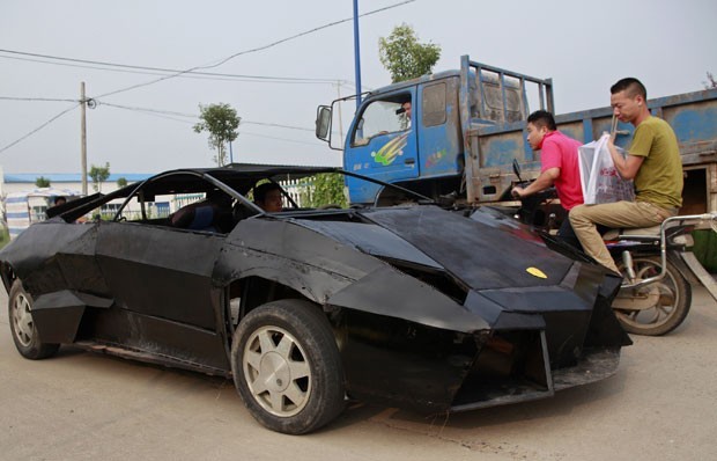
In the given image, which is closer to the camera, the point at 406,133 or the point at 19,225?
the point at 406,133

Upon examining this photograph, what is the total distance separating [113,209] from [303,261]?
259 centimetres

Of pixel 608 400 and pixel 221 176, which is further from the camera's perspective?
pixel 221 176

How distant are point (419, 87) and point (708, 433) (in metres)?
5.59

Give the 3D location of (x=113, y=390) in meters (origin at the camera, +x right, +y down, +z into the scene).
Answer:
(-1.59, 1.04, 4.04)

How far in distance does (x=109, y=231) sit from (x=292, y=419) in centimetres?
205

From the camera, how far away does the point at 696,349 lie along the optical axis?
4371mm

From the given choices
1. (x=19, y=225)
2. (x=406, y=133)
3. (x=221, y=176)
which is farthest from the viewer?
(x=19, y=225)

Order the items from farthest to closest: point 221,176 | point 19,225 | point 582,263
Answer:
1. point 19,225
2. point 221,176
3. point 582,263

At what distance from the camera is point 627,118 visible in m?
4.62

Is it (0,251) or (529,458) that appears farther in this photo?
(0,251)

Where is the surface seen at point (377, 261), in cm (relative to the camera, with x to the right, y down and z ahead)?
(9, 15, 294)

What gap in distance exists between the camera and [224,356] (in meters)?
3.38

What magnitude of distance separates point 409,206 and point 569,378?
160 cm

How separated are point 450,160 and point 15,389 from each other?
5.12 meters

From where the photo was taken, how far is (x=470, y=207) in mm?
4473

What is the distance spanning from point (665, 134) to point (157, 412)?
3.92m

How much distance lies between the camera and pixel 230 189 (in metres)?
3.80

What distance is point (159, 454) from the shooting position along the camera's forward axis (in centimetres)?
294

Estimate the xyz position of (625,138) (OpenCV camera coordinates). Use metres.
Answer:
(2.56, -0.88, 5.95)

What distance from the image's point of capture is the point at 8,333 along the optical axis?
6168 mm

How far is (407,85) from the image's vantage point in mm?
7797

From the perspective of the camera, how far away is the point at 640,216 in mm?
4637
